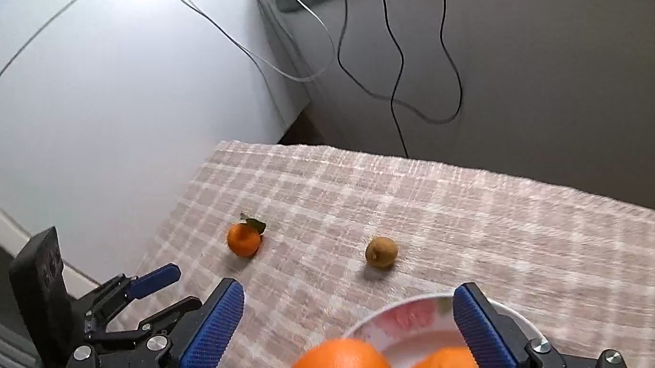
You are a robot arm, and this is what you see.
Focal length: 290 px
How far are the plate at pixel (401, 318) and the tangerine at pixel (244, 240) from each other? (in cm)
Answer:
18.8 centimeters
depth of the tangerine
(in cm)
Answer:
30.3 centimeters
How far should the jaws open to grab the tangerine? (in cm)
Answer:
4.0 centimeters
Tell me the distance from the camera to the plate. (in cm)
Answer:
19.8 centimeters
